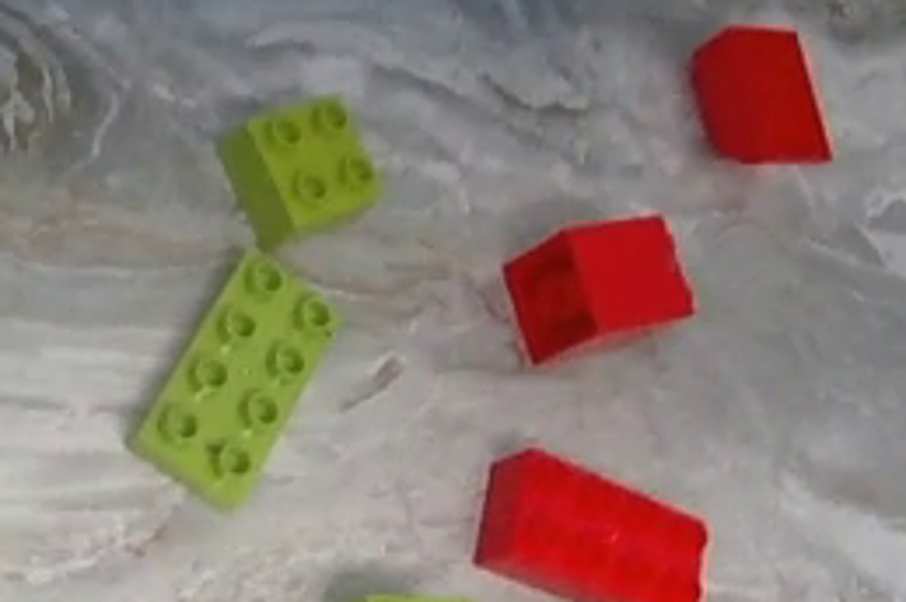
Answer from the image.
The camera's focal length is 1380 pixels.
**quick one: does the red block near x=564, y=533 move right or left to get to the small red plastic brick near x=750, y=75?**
right

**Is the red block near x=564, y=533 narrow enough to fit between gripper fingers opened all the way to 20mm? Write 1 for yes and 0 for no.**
0

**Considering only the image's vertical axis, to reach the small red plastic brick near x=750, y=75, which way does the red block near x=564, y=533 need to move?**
up

